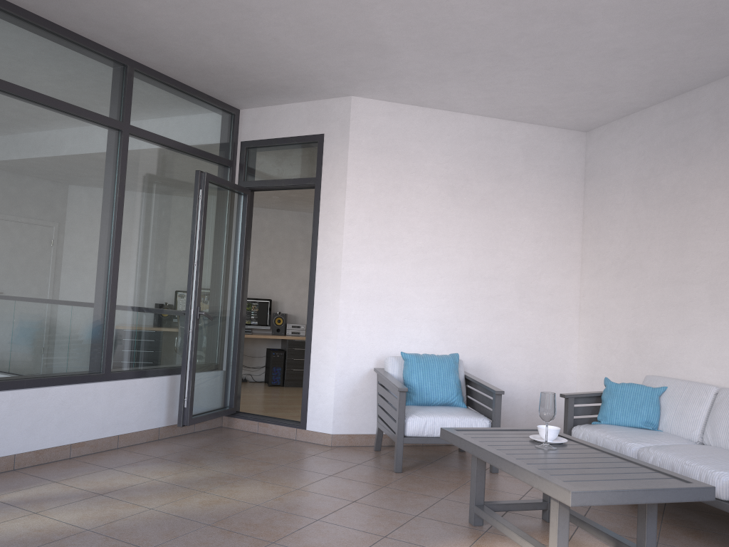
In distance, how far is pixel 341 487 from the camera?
3.99m

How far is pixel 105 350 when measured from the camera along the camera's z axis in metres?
4.60

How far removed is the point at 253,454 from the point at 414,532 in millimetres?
1815

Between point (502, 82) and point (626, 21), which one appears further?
point (502, 82)

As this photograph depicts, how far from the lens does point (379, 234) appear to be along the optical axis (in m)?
5.31

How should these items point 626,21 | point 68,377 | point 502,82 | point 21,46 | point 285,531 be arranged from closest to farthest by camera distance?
point 285,531, point 626,21, point 21,46, point 68,377, point 502,82

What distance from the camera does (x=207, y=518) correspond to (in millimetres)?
3298

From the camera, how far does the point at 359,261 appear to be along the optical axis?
17.2 ft

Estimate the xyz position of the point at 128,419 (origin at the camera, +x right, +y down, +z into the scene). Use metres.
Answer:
(-1.77, 1.09, 4.75)

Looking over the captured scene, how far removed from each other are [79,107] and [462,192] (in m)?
3.10

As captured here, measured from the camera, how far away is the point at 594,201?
5.75 m

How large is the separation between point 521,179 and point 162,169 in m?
3.11

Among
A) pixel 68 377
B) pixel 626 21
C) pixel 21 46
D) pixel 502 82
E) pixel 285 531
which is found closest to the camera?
pixel 285 531

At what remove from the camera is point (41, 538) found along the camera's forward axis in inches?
115

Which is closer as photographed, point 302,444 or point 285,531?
point 285,531

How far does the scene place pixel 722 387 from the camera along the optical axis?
14.0 feet

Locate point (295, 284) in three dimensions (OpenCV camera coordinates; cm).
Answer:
(-109, 17, 999)

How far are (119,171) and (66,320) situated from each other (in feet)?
3.77

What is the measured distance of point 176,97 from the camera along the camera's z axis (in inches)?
204

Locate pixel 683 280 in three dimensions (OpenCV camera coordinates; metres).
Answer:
(2.36, 0.06, 4.67)

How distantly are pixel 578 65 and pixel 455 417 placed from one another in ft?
8.61

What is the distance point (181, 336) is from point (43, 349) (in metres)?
1.26

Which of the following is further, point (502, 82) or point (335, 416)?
point (335, 416)
